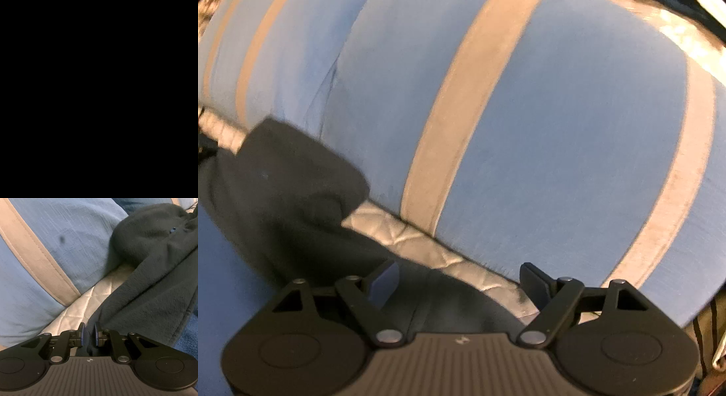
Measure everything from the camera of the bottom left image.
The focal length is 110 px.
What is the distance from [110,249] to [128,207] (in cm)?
12.9

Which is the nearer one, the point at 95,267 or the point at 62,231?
the point at 62,231

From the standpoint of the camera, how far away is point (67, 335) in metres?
0.091

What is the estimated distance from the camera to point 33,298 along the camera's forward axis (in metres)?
0.174

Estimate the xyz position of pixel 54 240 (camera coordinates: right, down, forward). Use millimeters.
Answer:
(-70, -93, 154)

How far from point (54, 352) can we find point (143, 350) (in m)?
0.061

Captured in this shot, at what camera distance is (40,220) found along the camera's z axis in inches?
5.34

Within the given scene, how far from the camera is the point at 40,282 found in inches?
6.70

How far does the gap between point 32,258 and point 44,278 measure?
41mm

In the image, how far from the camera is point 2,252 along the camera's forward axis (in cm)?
12.4

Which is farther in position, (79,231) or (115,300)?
(79,231)

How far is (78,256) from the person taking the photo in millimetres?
181

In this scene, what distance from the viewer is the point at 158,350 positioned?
66 mm

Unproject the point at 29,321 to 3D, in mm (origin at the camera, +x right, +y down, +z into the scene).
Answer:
(-137, 48, 187)

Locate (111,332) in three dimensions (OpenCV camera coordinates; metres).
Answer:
(0.012, 0.033, 0.099)

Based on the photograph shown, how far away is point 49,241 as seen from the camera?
152 millimetres

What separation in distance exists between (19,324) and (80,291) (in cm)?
14.4

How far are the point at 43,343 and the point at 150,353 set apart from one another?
78 mm

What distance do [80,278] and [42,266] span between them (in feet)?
0.245

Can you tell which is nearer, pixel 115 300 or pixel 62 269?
pixel 115 300

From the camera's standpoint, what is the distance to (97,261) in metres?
0.200
